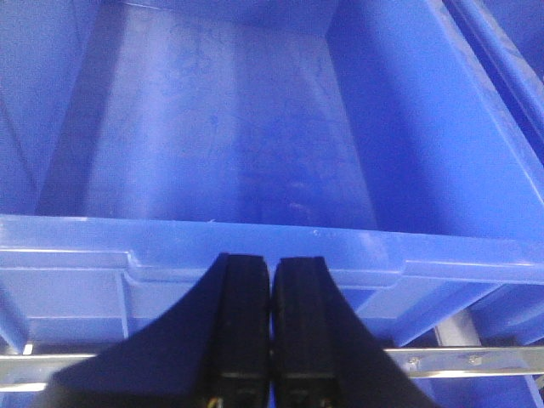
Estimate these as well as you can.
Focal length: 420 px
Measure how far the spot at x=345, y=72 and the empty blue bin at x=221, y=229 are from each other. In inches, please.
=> 16.3
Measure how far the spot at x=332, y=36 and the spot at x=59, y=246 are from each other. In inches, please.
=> 20.7
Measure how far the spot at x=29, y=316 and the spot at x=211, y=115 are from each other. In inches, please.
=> 11.1
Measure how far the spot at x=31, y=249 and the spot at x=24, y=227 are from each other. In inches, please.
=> 0.4
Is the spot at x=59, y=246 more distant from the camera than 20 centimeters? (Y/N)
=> N
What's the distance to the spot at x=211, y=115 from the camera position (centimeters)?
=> 46.8
